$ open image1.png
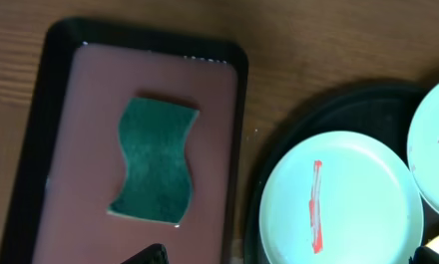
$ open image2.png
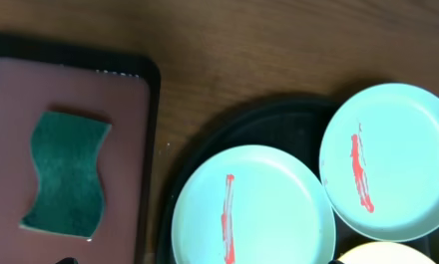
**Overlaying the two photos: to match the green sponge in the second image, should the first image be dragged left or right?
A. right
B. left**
B.

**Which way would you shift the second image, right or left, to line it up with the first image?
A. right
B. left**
A.

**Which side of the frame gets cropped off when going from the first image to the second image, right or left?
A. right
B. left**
B.

